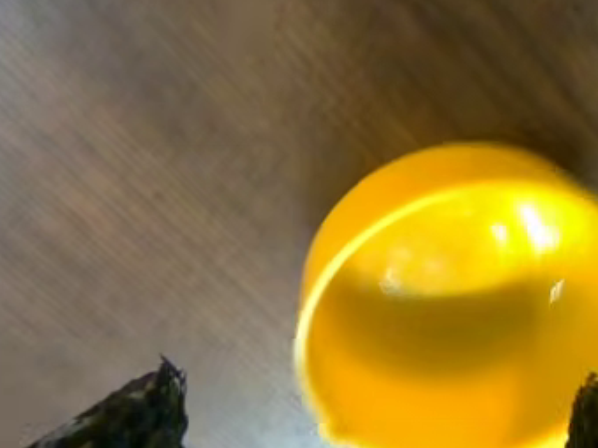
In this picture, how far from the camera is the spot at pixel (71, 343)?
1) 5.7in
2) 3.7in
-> 1
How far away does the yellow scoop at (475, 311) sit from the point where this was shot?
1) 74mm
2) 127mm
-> 2
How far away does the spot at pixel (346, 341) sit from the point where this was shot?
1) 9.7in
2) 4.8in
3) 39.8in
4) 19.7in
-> 2
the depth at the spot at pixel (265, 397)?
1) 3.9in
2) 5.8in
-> 2
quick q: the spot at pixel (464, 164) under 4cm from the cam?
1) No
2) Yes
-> 1
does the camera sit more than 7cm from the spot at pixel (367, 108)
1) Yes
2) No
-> 1
